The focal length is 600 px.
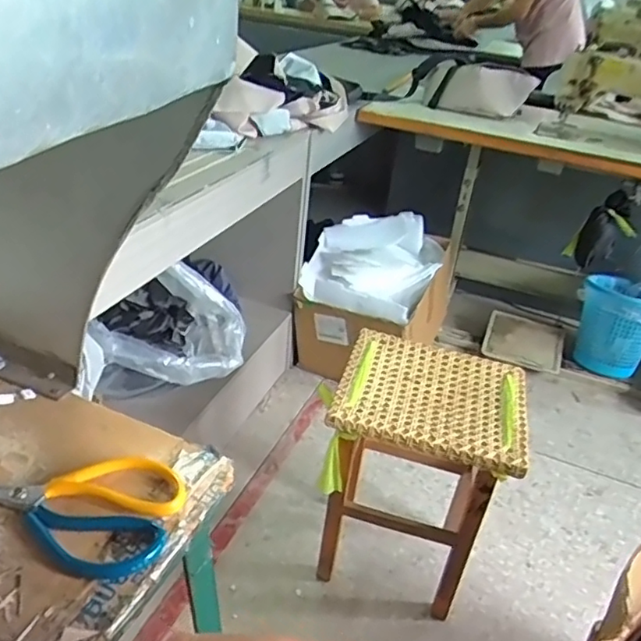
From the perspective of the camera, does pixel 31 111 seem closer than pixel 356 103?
Yes

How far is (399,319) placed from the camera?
1.664 m

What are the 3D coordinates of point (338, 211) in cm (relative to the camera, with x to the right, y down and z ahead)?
(8.2, -50.8, 279.3)

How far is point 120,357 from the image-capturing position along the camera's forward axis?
120.4cm

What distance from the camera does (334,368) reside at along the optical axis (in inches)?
75.32

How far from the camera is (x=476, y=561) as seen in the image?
142.9cm

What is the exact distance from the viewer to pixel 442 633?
4.091 feet

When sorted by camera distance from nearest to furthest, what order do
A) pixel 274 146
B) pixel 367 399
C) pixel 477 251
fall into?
pixel 367 399
pixel 274 146
pixel 477 251

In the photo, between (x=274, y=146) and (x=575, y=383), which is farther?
(x=575, y=383)

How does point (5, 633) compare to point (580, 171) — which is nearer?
point (5, 633)

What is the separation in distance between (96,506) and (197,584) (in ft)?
0.435

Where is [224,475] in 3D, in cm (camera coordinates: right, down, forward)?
(-8.2, 13.2, 51.0)

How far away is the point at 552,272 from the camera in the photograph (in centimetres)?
219.5

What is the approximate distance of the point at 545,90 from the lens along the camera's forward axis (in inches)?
90.67

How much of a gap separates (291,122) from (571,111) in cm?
84.4

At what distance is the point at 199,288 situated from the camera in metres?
1.291

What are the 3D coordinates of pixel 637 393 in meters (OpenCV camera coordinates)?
(1.049, 0.241, 1.979)

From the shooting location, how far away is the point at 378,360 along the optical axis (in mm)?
1189

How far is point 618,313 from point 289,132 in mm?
1204

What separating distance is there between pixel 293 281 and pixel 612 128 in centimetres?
103.1

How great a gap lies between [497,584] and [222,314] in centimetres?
86.5

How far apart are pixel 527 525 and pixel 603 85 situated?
3.870 feet

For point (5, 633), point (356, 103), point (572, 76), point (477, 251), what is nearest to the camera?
point (5, 633)
